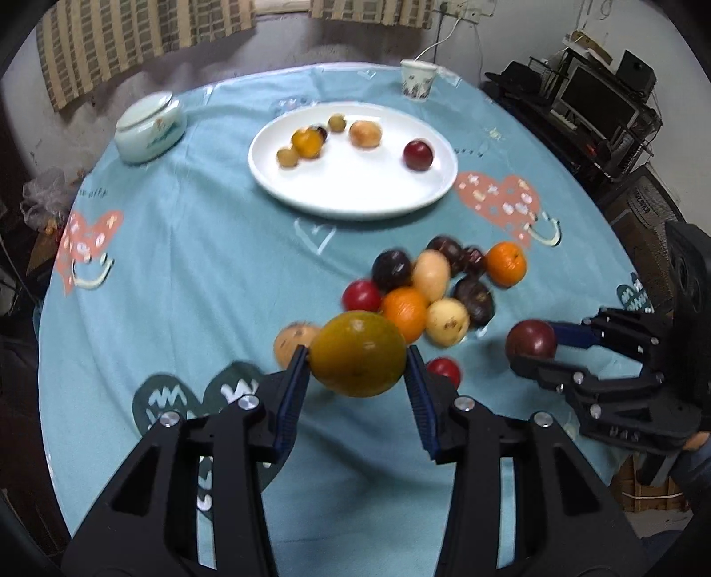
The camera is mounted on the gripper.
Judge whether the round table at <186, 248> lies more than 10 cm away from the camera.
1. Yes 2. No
1
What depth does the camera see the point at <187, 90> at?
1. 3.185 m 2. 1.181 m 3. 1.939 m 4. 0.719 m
4
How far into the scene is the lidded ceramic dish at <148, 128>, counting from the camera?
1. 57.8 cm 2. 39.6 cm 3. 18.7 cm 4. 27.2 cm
4
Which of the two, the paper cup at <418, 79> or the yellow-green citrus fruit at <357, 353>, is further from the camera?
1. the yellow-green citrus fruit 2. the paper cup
2
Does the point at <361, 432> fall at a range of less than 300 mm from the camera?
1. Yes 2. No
1
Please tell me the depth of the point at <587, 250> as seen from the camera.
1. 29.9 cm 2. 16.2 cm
1
